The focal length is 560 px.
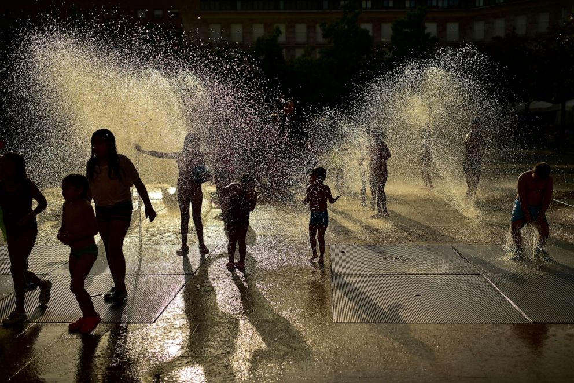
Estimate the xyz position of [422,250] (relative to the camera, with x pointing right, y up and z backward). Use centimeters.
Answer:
(175, -76, -723)

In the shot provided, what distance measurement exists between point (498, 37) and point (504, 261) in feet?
144

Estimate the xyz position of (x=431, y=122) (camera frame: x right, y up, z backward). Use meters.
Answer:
(4.69, 2.24, -18.23)

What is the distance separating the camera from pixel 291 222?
9.29 m

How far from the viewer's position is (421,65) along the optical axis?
37.2 metres

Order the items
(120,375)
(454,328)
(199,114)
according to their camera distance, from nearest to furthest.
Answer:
(120,375) → (454,328) → (199,114)

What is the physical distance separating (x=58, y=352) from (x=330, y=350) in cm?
206

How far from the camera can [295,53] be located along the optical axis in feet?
216

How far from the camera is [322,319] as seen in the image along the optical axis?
4875 millimetres

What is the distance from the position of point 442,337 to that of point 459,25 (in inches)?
2615

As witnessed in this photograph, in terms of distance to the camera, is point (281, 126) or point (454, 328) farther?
point (281, 126)

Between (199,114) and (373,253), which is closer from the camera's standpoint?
(373,253)

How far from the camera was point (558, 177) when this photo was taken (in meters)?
16.7

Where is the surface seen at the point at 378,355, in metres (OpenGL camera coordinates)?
(0.67, -1.21, -4.14)

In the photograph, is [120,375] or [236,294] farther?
[236,294]

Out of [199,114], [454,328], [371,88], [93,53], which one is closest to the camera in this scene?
[454,328]

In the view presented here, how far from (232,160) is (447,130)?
21508 mm

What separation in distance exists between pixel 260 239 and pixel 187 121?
723 cm

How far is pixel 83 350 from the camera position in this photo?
428 centimetres

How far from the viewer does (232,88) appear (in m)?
29.6

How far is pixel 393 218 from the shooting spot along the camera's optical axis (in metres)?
9.58

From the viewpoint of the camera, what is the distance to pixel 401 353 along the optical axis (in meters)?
4.18

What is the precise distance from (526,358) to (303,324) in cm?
174
